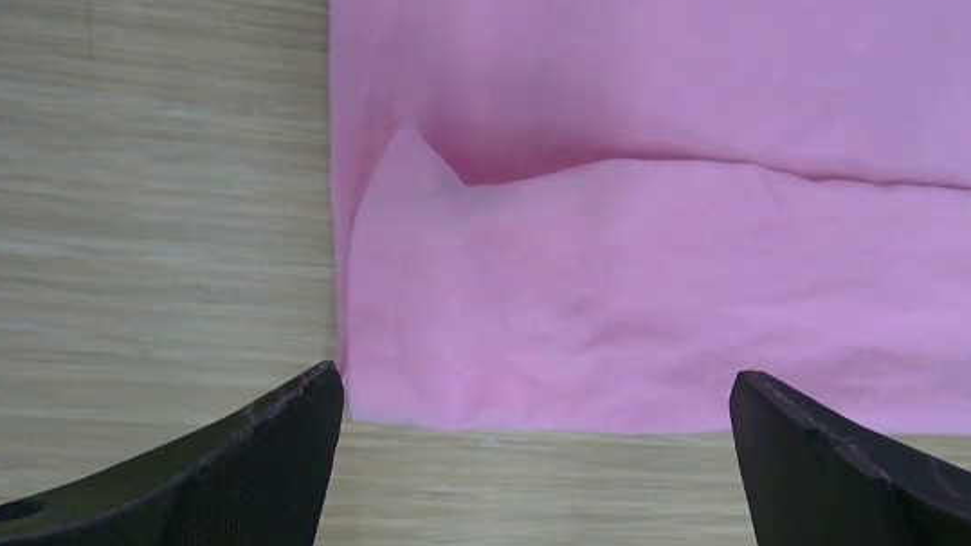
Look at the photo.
**Which way, and how far, should the hand shift sideways to be centered on the pink cloth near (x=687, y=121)? No need to be exact.**
For the pink cloth: 5 cm right.

**Work out how far the pink cloth is from the camera's viewpoint. No need to be exact.**
I'd say 26 cm.

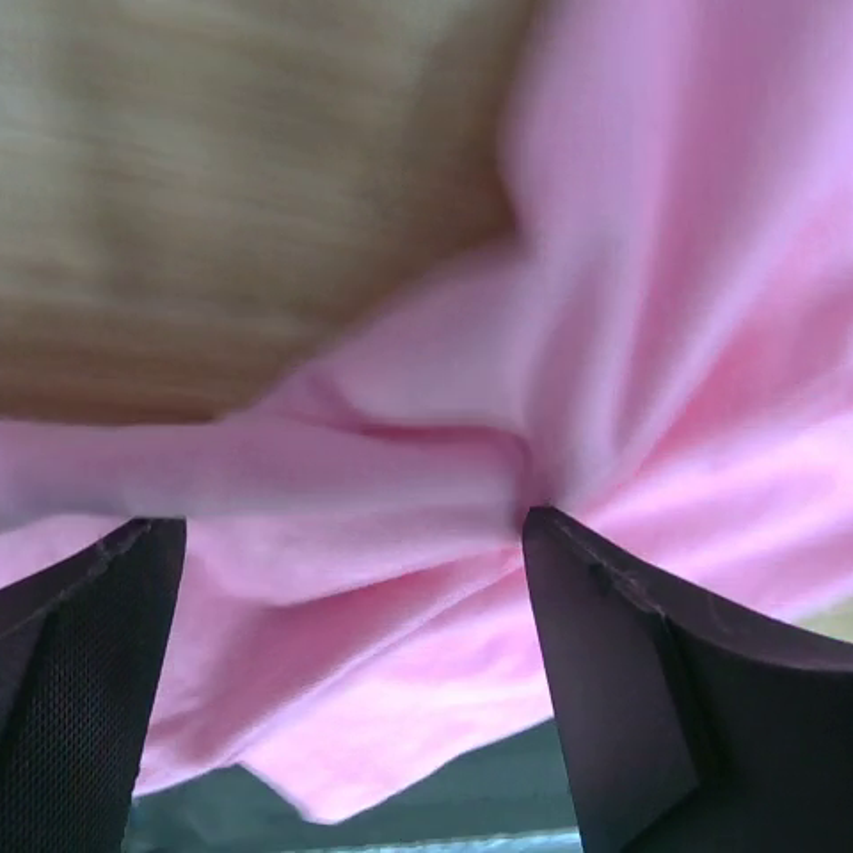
**Which way, and how far, should the hand shift sideways to be centered on the pink cloth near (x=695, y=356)? No need to be exact.**
For the pink cloth: 7 cm right.

**Work out how far the pink cloth is from the camera's viewpoint. No need to be exact.**
I'd say 13 cm.

